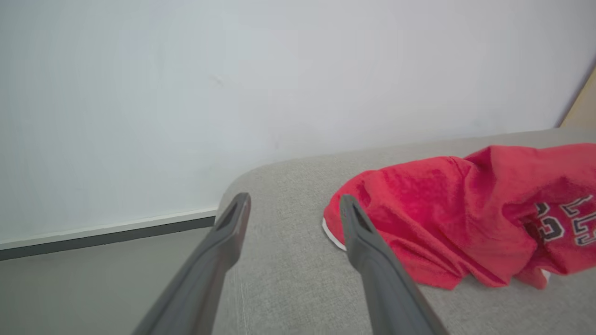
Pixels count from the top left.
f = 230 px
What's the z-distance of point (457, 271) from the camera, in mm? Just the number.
179
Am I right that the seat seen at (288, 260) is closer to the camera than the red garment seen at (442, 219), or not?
No.
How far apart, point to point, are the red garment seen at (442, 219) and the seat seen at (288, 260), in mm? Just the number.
145
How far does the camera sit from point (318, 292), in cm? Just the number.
19.7
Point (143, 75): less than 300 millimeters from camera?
No.
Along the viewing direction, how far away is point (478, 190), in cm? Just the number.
17.8
